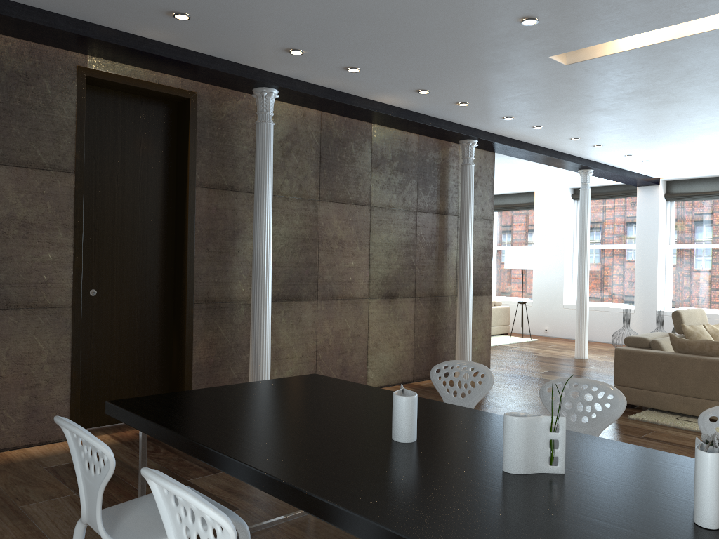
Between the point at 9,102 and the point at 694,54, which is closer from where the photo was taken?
the point at 9,102

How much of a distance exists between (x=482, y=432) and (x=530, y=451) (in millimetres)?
476

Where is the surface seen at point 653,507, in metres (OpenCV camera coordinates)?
(0.78, 0.63, 1.65)

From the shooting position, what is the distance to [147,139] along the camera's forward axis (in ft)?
17.3

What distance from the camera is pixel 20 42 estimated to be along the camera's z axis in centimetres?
439

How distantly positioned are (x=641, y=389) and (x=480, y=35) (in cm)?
378

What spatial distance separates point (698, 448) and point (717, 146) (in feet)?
25.4

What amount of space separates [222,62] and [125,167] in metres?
1.18

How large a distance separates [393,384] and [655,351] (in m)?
2.73

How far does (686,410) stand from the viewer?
5745 mm

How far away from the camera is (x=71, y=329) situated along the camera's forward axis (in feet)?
15.3

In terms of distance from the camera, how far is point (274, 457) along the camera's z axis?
6.62ft

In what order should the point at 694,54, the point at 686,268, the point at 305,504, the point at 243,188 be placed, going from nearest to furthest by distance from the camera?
the point at 305,504 → the point at 694,54 → the point at 243,188 → the point at 686,268

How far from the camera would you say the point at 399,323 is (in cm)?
711

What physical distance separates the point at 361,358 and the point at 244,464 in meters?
4.80

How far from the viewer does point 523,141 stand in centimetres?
799

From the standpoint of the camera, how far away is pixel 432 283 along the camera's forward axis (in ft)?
24.6

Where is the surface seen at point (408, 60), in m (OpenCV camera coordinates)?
(0.39, -1.66, 4.95)

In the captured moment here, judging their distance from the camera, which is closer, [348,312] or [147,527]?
[147,527]

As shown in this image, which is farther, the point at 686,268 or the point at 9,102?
the point at 686,268

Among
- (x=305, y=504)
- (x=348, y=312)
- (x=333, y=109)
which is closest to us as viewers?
(x=305, y=504)

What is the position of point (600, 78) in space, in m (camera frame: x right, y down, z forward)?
(2.05, -1.63, 5.30)

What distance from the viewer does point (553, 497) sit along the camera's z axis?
67.5 inches
